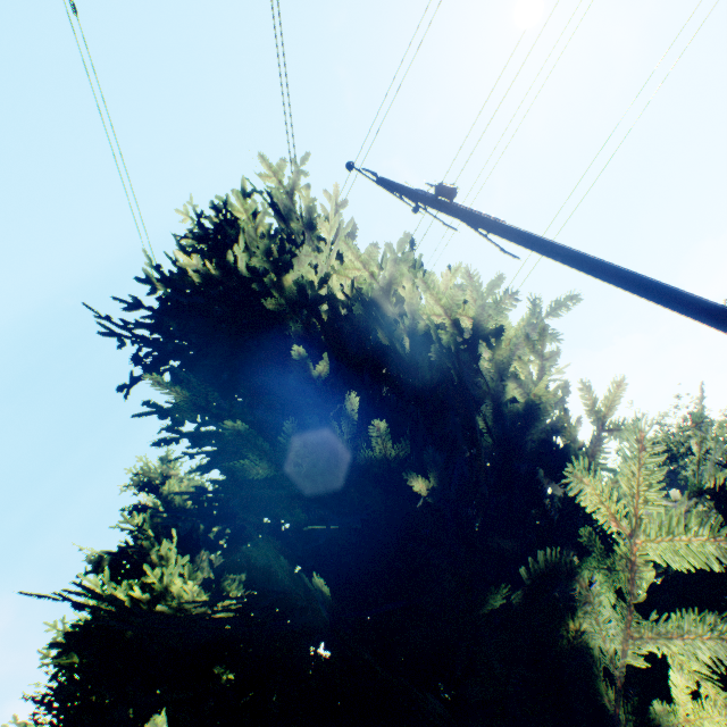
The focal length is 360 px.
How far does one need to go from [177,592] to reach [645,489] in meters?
6.70

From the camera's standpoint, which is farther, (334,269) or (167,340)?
(167,340)

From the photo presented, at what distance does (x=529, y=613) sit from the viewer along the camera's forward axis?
1.29 m

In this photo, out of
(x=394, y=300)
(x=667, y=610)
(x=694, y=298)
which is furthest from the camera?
(x=694, y=298)

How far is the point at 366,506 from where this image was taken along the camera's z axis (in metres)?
1.96

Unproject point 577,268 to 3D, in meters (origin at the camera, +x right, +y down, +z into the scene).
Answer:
(2.59, -1.15, 4.39)

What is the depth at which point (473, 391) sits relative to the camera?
7.74 feet

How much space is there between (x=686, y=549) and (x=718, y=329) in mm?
3450

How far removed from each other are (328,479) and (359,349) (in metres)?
1.46

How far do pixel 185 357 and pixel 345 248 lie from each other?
244cm

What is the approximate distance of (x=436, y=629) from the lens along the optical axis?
4.09ft

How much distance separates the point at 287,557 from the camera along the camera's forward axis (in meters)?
2.26

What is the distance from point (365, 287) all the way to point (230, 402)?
4.19 feet

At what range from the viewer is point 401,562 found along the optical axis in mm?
2010

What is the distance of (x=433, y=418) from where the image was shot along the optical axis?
9.39ft

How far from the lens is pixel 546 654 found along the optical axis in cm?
135

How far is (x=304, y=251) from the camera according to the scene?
11.9 ft

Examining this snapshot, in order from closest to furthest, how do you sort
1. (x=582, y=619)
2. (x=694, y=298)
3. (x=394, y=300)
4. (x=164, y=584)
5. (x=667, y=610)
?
1. (x=582, y=619)
2. (x=667, y=610)
3. (x=394, y=300)
4. (x=694, y=298)
5. (x=164, y=584)

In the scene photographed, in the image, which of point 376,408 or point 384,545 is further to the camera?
point 376,408

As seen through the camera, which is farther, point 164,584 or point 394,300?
point 164,584

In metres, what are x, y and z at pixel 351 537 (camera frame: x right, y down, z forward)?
(-0.07, 1.02, 2.12)

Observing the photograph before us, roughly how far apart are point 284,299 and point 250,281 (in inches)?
42.1

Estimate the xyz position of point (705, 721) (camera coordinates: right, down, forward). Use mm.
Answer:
(965, 1010, 1024)
